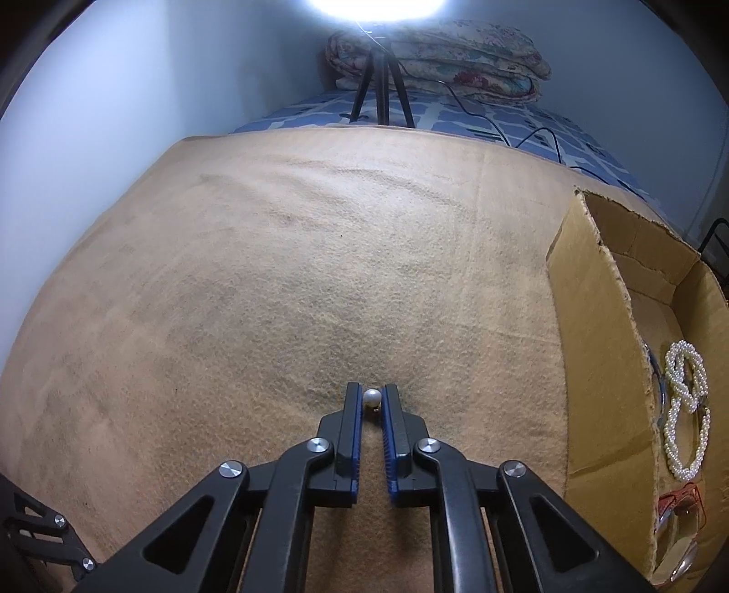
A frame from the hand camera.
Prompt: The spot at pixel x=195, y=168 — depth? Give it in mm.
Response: 322mm

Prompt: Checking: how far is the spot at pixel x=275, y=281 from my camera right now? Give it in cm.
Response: 17.1cm

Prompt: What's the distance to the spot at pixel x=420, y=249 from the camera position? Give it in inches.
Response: 7.2in

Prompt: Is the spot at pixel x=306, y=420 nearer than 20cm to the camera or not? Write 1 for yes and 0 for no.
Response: 1

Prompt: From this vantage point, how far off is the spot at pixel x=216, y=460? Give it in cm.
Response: 10.6cm

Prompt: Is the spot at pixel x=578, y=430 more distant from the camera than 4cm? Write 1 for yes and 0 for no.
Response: 1

